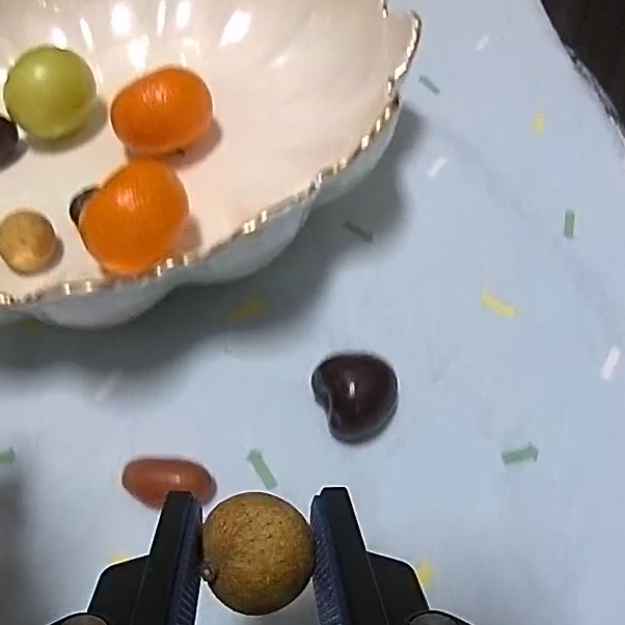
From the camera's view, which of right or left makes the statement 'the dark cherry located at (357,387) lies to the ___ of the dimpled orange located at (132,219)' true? right
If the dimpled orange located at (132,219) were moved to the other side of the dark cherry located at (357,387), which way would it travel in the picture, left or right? right
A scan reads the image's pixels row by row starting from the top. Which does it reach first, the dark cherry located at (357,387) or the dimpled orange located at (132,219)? the dimpled orange
